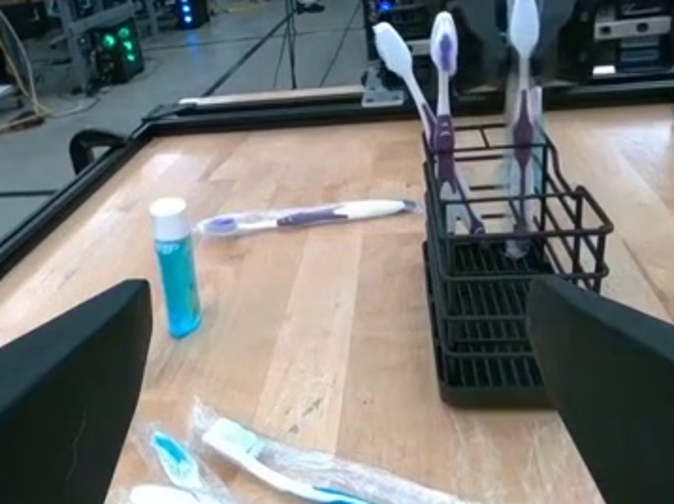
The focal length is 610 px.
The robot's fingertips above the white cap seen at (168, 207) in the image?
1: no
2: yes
1
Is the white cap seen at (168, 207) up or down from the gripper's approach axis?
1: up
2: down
2
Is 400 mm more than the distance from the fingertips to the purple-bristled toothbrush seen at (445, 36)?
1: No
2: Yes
2
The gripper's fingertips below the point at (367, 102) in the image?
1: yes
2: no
1
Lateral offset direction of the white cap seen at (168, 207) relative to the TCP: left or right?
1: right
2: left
2
